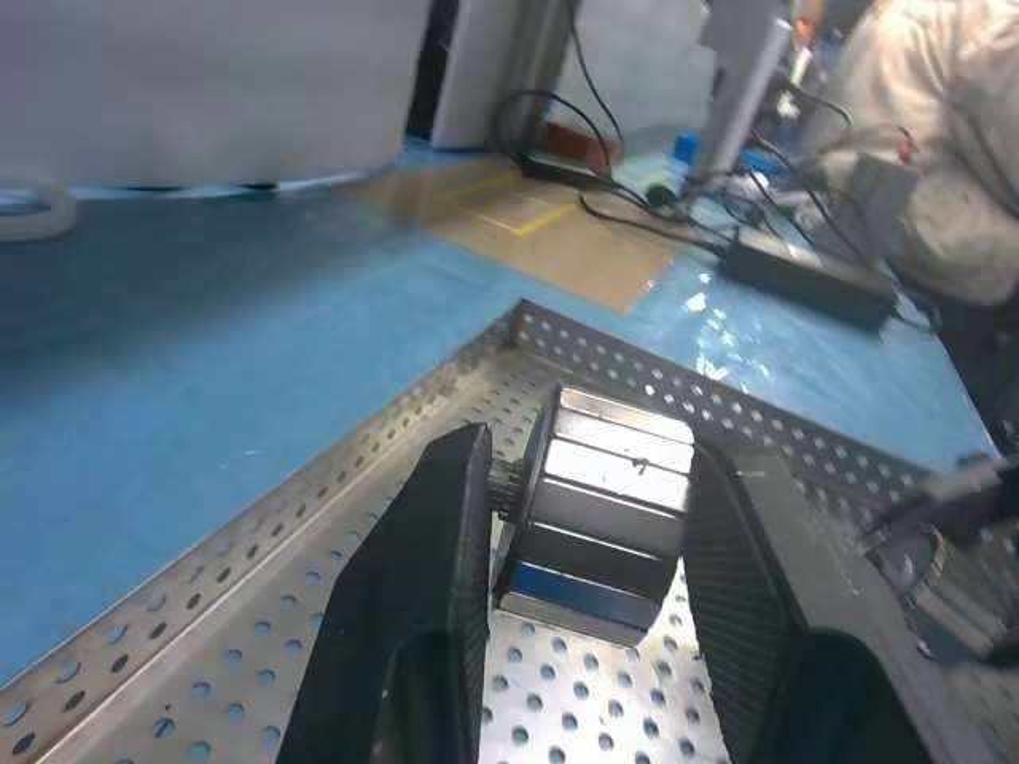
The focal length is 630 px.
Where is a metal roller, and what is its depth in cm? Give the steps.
Location: (593, 502)
Edge pixels: (555, 625), (618, 402)
Span in the image = sqrt((618 - 555)^2 + (625 - 402)^2) = 232 px
Real span: about 3.5 cm
Depth = focal length * real span / span in the image = 630 * 3.5 / 232 = 9.5 cm
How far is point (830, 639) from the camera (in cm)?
5.7
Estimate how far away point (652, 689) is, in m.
0.255
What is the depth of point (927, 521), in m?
0.188
